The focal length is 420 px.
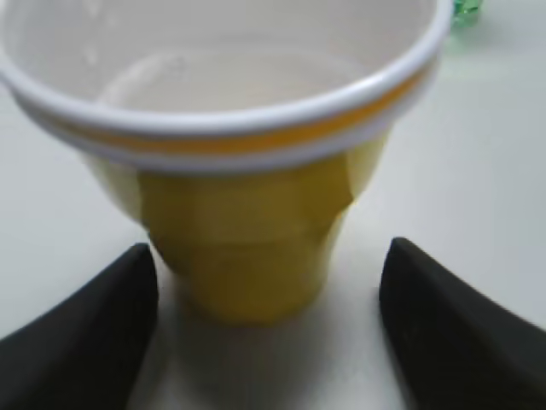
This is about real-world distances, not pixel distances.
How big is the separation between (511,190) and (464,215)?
2.0 cm

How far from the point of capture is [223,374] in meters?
0.11

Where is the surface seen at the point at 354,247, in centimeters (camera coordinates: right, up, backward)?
(2.4, -1.8, -12.8)

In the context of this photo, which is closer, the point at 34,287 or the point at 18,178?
the point at 34,287

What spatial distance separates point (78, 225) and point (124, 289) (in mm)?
61

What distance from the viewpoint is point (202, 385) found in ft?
0.36

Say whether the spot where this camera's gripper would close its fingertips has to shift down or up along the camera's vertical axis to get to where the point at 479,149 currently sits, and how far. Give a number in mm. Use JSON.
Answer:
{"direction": "up", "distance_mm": 40}

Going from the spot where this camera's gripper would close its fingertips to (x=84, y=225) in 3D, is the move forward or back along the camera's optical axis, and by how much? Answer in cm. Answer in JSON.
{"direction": "forward", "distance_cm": 2.4}

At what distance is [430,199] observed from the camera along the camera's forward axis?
13.7cm

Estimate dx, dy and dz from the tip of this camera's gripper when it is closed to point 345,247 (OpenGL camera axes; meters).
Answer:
(0.023, 0.008, -0.008)

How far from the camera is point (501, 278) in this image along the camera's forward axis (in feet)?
0.39

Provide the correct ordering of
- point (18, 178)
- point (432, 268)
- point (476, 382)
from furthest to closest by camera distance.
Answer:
1. point (18, 178)
2. point (432, 268)
3. point (476, 382)

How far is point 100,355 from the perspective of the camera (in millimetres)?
83

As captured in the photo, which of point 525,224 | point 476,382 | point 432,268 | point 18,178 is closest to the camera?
point 476,382

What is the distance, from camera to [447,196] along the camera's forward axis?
5.42 inches

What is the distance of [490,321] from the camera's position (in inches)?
3.15

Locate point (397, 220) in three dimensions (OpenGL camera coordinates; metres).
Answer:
(0.039, -0.010, -0.133)

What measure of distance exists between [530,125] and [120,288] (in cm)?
15.1

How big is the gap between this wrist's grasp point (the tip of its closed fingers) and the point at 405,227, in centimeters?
4.5

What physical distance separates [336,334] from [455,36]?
0.16 meters

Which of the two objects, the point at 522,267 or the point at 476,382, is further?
the point at 522,267

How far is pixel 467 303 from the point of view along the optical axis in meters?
0.09

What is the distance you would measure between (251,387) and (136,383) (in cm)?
3.0

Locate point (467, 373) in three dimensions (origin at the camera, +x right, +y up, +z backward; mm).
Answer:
(35, -34, -78)

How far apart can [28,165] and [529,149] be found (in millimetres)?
187

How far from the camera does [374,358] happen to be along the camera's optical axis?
0.11m

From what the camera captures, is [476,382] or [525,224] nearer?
[476,382]
